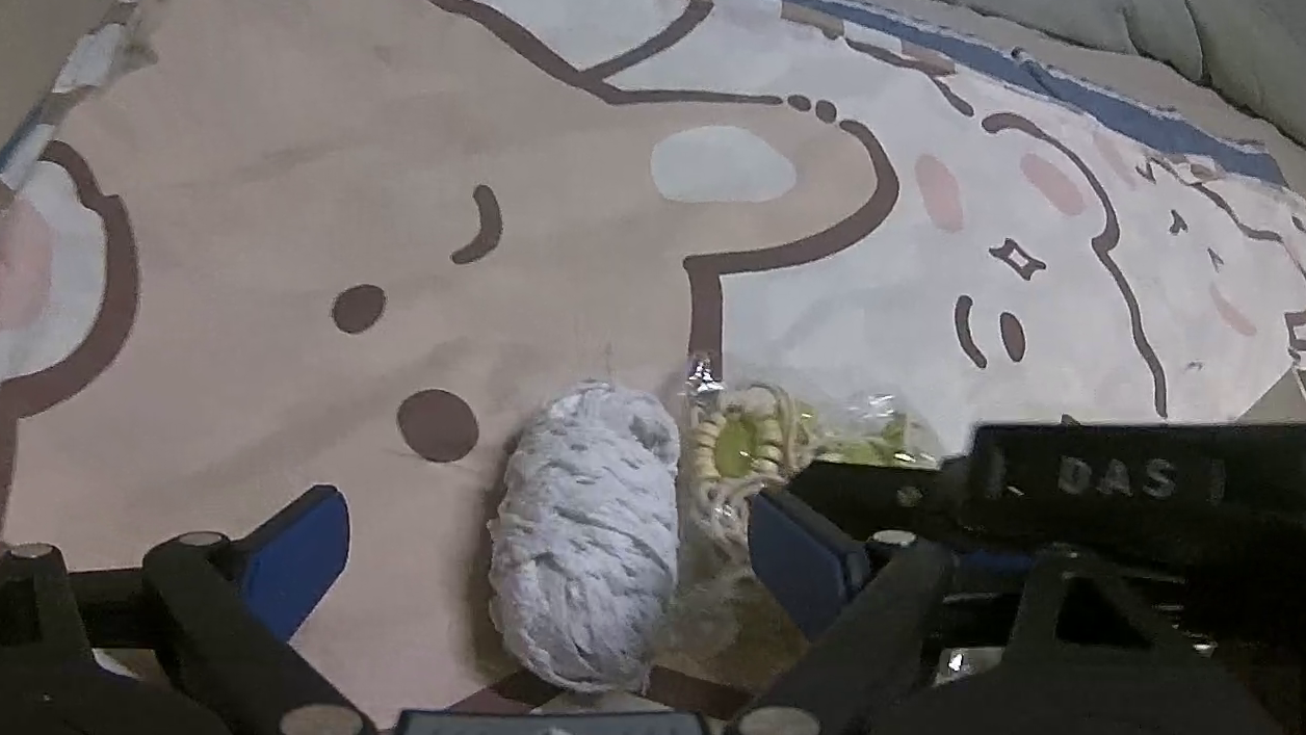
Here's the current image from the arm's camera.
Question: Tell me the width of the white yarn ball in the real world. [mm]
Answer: 46 millimeters.

